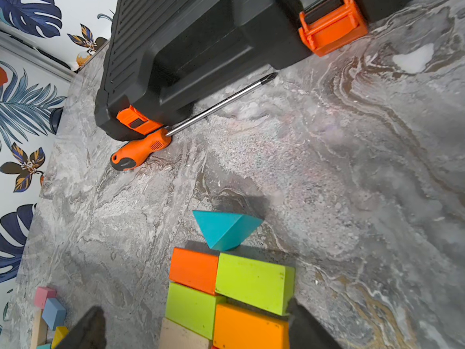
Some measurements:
What's the distance from my viewpoint to the plain wood rectangular block seen at x=184, y=347?
1: 6.0cm 2: 22.5cm 3: 11.6cm
2
The lime green rectangular block seen at x=258, y=283: how long?
1: 3.5cm 2: 6.1cm 3: 2.0cm
2
The teal triangle is how far from the camera?
1: 3.3cm 2: 11.2cm 3: 6.1cm 4: 20.9cm
4
